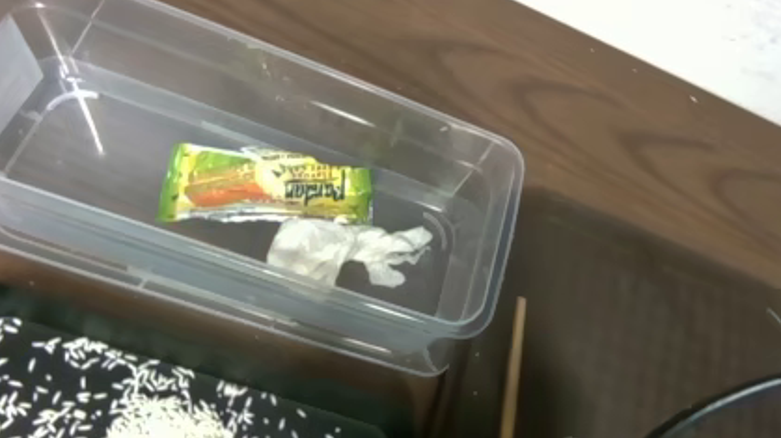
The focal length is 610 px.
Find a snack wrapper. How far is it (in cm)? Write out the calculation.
Position in the image: (256, 183)
Edges: (165, 182), (372, 184)
Span in pixels = sqrt((372 - 165)^2 + (184 - 182)^2) = 207 px
Physical span ≈ 13.4 cm
Depth = focal length * physical span / span in pixels = 610 * 13.4 / 207 = 39.5 cm
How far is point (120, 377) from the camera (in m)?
0.36
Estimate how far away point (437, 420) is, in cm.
40.1
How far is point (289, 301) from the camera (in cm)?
36.8
